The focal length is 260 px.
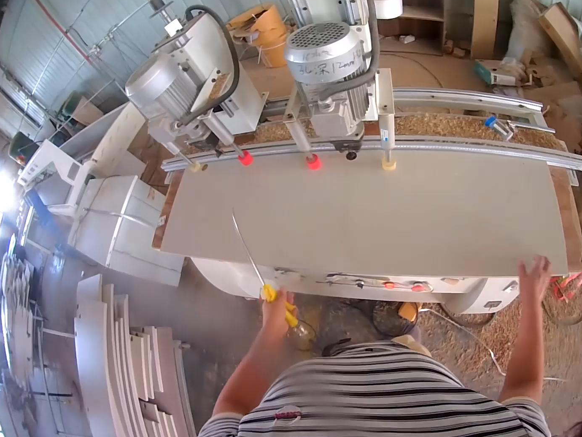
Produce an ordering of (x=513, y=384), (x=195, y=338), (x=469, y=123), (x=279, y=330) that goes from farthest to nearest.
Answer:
1. (x=195, y=338)
2. (x=469, y=123)
3. (x=279, y=330)
4. (x=513, y=384)

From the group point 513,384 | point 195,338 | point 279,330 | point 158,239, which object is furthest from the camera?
point 195,338

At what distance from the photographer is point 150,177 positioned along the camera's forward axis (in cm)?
226.2

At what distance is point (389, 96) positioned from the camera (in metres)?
0.521

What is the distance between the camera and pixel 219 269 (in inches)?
36.33

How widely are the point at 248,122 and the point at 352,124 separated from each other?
1.494ft

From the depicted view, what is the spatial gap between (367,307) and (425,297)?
1.185 feet

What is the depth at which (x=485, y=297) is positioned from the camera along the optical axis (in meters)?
0.618

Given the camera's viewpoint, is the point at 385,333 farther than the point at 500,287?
Yes

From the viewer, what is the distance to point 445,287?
0.647 metres

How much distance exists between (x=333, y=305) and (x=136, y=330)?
1174 millimetres

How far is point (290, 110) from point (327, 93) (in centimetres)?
16.2

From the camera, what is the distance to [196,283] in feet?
5.532

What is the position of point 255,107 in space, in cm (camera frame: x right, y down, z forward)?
(-14.2, -41.2, 89.9)

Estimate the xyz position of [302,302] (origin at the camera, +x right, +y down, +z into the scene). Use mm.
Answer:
(59, 465, 1392)

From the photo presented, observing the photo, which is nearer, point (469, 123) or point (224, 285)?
point (469, 123)

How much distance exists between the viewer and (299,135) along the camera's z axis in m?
0.650

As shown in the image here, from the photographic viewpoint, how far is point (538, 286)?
35.4 centimetres

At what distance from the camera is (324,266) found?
84.5cm

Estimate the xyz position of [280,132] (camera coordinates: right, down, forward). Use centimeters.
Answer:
(-4.3, -30.9, 89.4)

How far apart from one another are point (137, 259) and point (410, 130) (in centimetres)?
157.2

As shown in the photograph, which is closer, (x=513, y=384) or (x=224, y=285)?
(x=513, y=384)

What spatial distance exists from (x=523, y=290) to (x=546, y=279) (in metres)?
0.073
